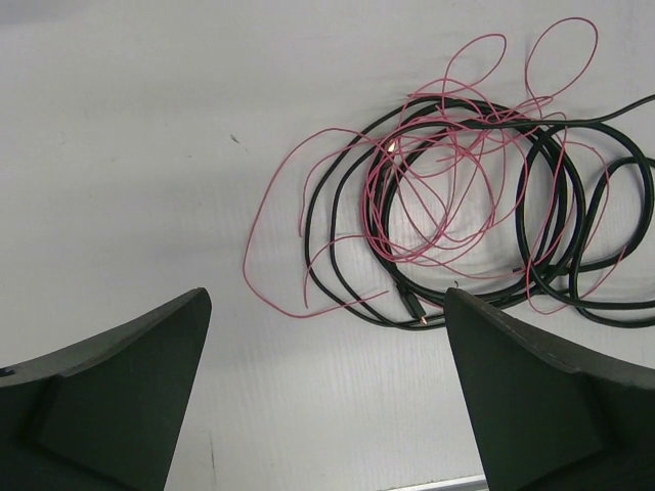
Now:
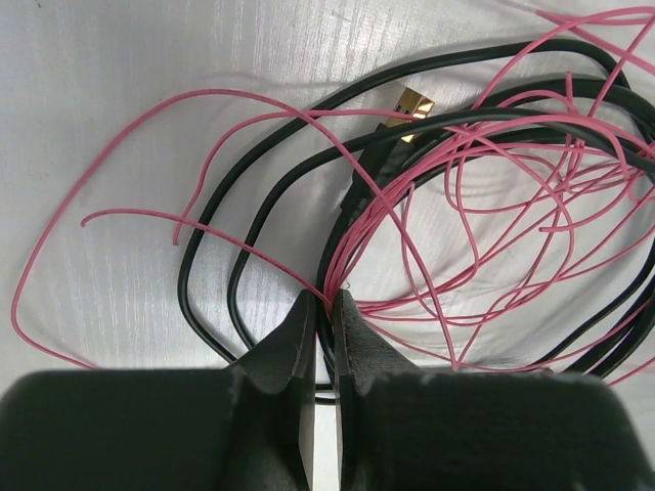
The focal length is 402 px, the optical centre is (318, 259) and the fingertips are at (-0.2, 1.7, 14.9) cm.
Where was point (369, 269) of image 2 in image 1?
[395, 225]
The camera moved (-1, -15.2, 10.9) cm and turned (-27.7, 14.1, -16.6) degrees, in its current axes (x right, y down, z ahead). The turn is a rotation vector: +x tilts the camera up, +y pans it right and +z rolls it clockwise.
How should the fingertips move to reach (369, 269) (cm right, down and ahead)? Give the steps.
Match in image 1: (395, 225)
Lens distortion: small
With the camera's turn undone = (395, 225) rotated by (27.7, -14.1, 16.6) degrees = (338, 22)
Parallax in y = 22 - 269 = -247 px
Pixels from centre = 22 - 259 = -237 px
Depth = (focal length * move down - pixels from centre * move ahead) / parallax = (402 * (-15.2) - (-237) * 10.9) / (-247) = (-6110.4 - (-2583.3)) / (-247) = -3527.1 / (-247) = 14.3 cm
Right of the camera = (x - centre x) * depth / focal length = (369 - 318) * 14.3 / 402 = 1.8 cm
Down from the camera = (y - centre y) * depth / focal length = (269 - 259) * 14.3 / 402 = 0.4 cm
Offset = (right, down, depth) - fingertips = (1.8, 0.4, 14.3) - (-0.2, 1.7, 14.9) = (2.0, -1.3, -0.6) cm
Is that point where the fingertips would close? maybe
